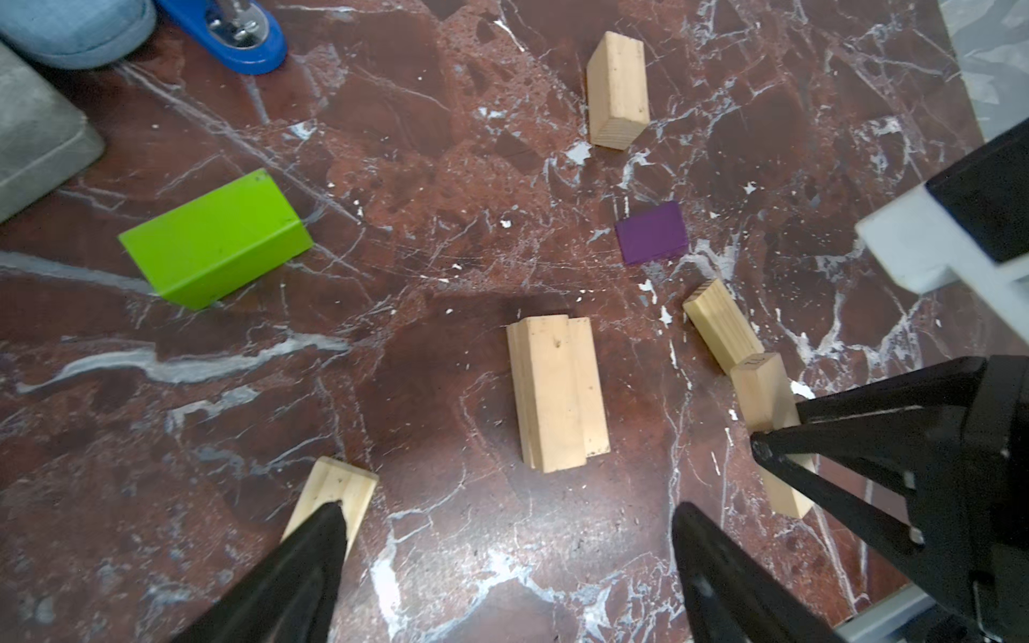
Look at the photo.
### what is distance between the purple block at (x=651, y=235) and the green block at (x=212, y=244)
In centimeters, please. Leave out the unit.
24.1

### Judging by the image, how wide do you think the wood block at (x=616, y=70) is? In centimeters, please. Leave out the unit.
4.0

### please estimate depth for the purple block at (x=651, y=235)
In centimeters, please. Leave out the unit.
24.3

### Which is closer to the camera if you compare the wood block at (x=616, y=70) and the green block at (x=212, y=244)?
green block

